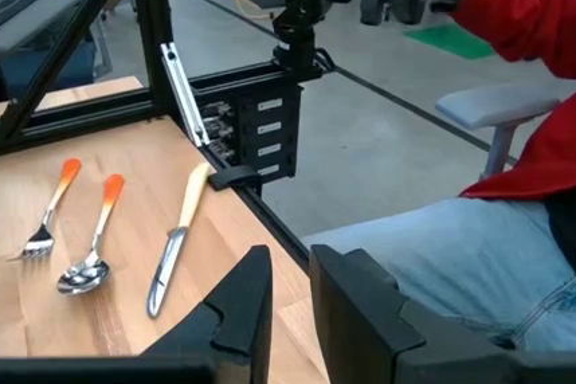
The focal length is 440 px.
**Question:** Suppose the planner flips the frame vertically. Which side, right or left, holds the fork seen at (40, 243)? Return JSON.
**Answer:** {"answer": "left"}

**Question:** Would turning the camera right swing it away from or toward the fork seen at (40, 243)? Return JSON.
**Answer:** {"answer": "away from"}

